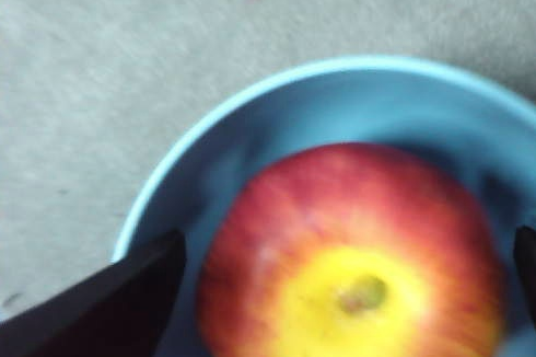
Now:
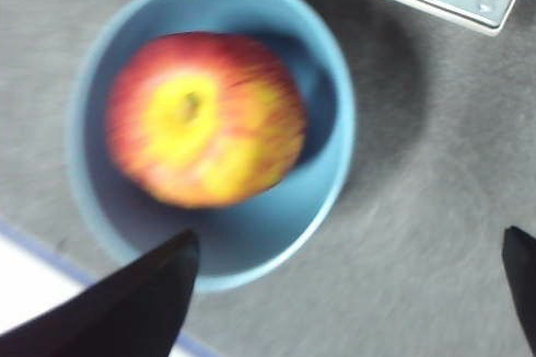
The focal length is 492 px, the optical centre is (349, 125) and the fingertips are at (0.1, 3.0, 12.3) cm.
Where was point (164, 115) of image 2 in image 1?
[322, 294]
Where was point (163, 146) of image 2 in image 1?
[300, 350]
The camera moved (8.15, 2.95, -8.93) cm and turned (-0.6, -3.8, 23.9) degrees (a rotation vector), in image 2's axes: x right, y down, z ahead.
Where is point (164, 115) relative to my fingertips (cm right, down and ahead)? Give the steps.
Same point in image 1: (322, 294)
Lens distortion: small
With the camera's turn undone = (322, 294) rotated by (0.6, 3.8, -23.9) degrees = (423, 279)
Shift in x = 423 - 164 = 259 px
Pixels from centre = 423 - 349 = 74 px
Depth = (focal length * move right - pixels from centre * move ahead) / shift = (492 * 8.15 - 74 * (-8.93)) / 259 = (4009.8 - (-660.82)) / 259 = 4670.62 / 259 = 18.0 cm
Right of the camera = (x - centre x) * depth / focal length = (164 - 349) * 18.0 / 492 = -6.8 cm
Down from the camera = (y - centre y) * depth / focal length = (115 - 125) * 18.0 / 492 = -0.4 cm
From the fingertips = (right, down, depth) - fingertips = (-6.8, -0.4, 18.0) - (0.1, 3.0, 12.3) = (-6.9, -3.4, 5.7) cm
Is that point where the fingertips would close? no
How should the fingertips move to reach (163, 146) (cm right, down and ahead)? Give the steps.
Same point in image 1: (300, 350)
Lens distortion: small
With the camera's turn undone = (300, 350) rotated by (0.6, 3.8, -23.9) degrees = (426, 338)
Shift in x = 426 - 163 = 263 px
Pixels from centre = 426 - 349 = 77 px
Depth = (focal length * move right - pixels from centre * move ahead) / shift = (492 * 8.15 - 77 * (-8.93)) / 263 = (4009.8 - (-687.61)) / 263 = 4697.41 / 263 = 17.9 cm
Right of the camera = (x - centre x) * depth / focal length = (163 - 349) * 17.9 / 492 = -6.8 cm
Down from the camera = (y - centre y) * depth / focal length = (146 - 125) * 17.9 / 492 = 0.8 cm
From the fingertips = (right, down, depth) - fingertips = (-6.8, 0.8, 17.9) - (0.1, 3.0, 12.3) = (-6.9, -2.2, 5.6) cm
Is that point where the fingertips would close? no
